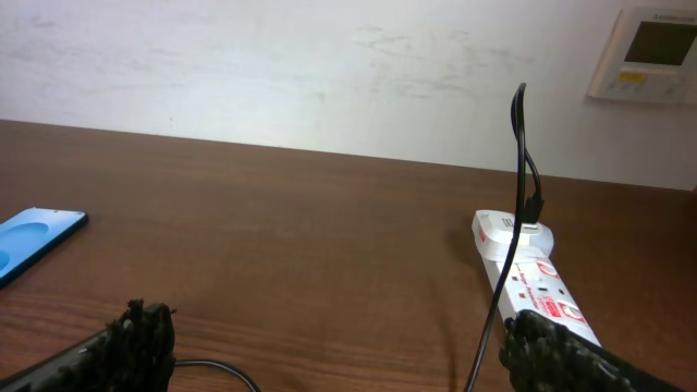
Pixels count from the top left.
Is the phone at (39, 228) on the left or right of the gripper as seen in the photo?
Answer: Left.
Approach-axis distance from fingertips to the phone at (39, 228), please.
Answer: 9.9 inches.
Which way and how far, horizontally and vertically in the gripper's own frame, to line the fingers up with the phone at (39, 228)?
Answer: 12.9 inches to the left and 4.6 inches down.
